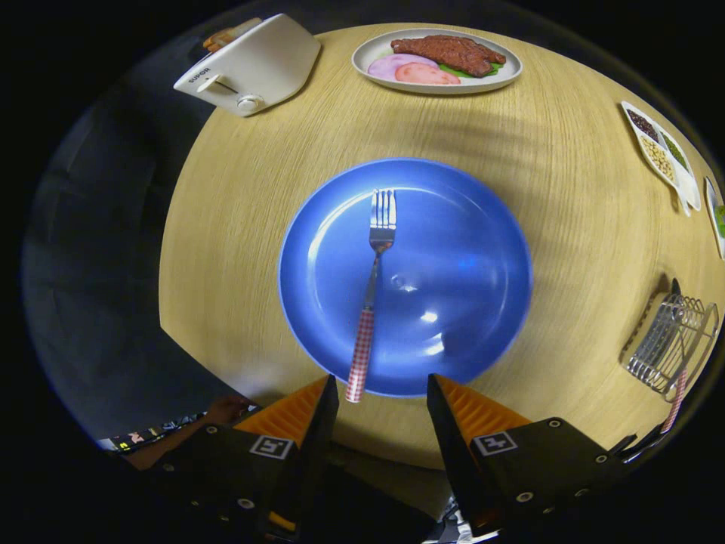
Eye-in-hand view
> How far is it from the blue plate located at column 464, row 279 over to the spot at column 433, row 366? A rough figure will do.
9 cm
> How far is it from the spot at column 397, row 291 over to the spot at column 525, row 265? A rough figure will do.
11 cm
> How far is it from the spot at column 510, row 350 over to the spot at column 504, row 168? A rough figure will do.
19 cm
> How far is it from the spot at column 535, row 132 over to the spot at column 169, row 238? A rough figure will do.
57 cm
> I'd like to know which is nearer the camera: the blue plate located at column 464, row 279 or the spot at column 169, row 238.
the blue plate located at column 464, row 279
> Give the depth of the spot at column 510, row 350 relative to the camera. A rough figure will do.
18 cm
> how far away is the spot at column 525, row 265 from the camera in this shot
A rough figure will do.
15 cm
